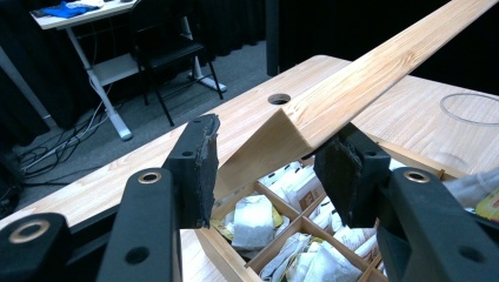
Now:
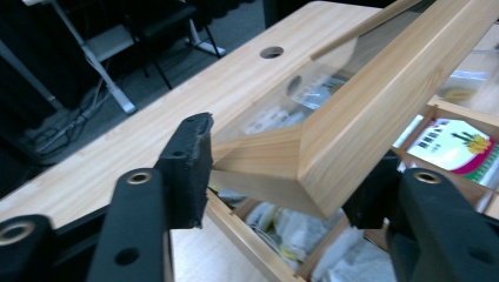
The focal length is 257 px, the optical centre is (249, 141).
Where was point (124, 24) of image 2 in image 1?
[132, 53]
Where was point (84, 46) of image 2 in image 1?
[89, 70]
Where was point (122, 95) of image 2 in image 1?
[120, 121]
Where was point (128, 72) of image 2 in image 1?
[128, 98]
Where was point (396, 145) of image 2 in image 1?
hidden
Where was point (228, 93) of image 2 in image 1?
[236, 134]
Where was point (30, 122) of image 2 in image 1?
[19, 139]
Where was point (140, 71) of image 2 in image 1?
[140, 98]
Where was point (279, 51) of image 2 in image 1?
[286, 98]
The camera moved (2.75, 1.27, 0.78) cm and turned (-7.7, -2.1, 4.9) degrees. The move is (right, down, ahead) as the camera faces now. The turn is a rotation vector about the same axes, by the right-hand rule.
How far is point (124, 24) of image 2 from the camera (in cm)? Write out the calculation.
Match in image 1: (132, 53)
Lens distortion: small
Corrected for the turn = (132, 53) rotated by (7.7, 2.1, -4.9) degrees = (128, 25)
Disparity in x = 128 - 124 = 4 px, too small to triangulate
Depth: about 169.0 cm
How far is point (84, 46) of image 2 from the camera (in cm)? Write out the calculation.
Match in image 1: (89, 70)
Lens distortion: small
Corrected for the turn = (89, 70) rotated by (7.7, 2.1, -4.9) degrees = (88, 47)
Disparity in x = 88 - 84 = 4 px, too small to triangulate
Depth: about 162.0 cm
